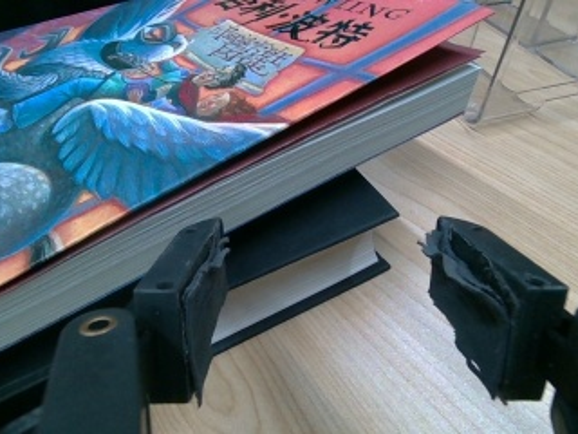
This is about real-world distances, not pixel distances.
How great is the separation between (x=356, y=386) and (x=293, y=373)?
24mm

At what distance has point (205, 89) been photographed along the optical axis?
0.455 feet

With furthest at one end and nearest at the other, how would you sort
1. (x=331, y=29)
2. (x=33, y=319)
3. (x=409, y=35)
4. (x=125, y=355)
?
(x=331, y=29) → (x=409, y=35) → (x=33, y=319) → (x=125, y=355)

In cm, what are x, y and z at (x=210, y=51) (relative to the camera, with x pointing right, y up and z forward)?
(-3.3, 6.9, 16.4)

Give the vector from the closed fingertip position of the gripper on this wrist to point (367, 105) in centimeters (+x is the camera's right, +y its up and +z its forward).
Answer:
(1.5, 4.2, 1.4)

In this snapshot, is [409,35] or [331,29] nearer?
[409,35]

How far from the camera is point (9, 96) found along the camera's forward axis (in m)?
0.150

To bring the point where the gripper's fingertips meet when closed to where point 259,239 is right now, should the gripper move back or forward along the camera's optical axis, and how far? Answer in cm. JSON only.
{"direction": "forward", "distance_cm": 3.1}

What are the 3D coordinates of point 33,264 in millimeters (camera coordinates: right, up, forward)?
(-59, -11, 91)

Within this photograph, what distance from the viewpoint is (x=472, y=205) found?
19.8 centimetres

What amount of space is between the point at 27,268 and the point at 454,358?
0.142 metres

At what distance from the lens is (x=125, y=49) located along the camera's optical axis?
0.173 metres

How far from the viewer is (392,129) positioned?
13.9 centimetres

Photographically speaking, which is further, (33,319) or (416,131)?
(416,131)

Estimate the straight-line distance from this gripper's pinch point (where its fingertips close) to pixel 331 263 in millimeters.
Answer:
51

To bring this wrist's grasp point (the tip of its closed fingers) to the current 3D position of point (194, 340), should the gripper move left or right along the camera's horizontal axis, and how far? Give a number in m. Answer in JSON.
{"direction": "left", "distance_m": 0.028}

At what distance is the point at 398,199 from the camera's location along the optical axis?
20.3 cm

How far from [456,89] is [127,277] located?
0.426 ft

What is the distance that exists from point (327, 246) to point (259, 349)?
5.0cm

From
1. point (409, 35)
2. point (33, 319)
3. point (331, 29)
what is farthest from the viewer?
point (331, 29)

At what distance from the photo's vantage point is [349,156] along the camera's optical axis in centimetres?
13.5

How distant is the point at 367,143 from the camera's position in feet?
0.445

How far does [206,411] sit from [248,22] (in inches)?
6.42

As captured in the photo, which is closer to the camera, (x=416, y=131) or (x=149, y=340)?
(x=149, y=340)

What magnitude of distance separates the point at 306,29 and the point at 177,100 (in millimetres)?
63

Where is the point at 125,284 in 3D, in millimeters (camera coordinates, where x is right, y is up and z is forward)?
(-39, -16, 95)

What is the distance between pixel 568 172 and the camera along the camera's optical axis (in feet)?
0.692
